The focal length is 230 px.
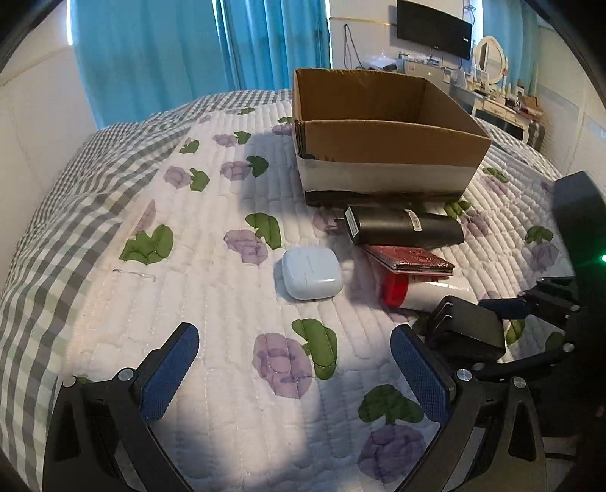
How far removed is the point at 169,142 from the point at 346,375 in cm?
34.1

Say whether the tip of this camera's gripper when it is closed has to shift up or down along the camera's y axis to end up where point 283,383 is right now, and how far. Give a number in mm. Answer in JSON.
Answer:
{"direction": "down", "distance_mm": 38}

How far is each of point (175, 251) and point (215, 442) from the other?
0.122m

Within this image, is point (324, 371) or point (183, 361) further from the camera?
point (324, 371)

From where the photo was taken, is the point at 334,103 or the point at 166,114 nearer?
the point at 334,103

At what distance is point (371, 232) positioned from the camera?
195mm

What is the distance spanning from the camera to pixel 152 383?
0.061 meters

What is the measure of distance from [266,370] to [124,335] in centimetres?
8.3

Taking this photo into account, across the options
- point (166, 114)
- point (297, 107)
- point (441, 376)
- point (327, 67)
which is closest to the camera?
point (441, 376)

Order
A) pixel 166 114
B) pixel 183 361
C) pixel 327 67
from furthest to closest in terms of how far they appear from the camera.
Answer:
pixel 327 67, pixel 166 114, pixel 183 361

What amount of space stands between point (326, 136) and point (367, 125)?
37mm

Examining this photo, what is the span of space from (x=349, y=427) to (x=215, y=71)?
2.153 metres

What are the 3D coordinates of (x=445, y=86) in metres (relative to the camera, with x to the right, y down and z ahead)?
(1.178, -1.346, 1.138)

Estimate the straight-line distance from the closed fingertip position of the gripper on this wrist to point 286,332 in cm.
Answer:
3.2

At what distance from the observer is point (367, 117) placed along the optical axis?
324 millimetres

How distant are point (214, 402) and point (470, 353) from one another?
0.162m

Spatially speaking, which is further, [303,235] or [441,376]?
[303,235]

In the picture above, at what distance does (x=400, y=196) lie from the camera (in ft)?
0.807

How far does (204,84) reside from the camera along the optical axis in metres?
1.263

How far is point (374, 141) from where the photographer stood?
17.9 cm

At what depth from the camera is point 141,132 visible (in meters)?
0.345

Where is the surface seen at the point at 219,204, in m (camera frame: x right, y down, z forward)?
(-0.079, -0.057, 0.229)

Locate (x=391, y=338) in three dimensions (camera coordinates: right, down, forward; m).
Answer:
(0.050, 0.041, 0.108)

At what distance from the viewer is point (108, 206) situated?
139 millimetres

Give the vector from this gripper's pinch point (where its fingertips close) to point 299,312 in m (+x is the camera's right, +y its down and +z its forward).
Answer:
(0.004, 0.006, 0.045)

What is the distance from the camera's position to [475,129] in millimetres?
183

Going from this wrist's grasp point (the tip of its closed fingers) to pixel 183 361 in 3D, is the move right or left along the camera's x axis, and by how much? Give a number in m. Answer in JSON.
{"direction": "left", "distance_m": 0.048}
